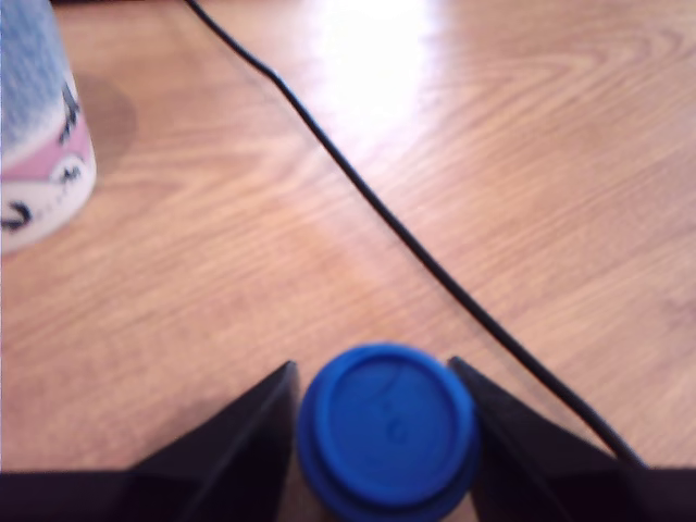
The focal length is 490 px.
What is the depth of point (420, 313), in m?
0.16
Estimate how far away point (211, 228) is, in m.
0.17
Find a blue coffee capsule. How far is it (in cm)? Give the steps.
Pixel: (389, 443)
Edge pixels: (297, 432), (477, 432)
Span in the image = 477 - 297 = 180 px
Actual span ≈ 3.5 cm
Distance from the camera = focal length × actual span / span in the image = 490 × 3.5 / 180 = 9.5 cm
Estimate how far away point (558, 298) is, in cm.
16.8
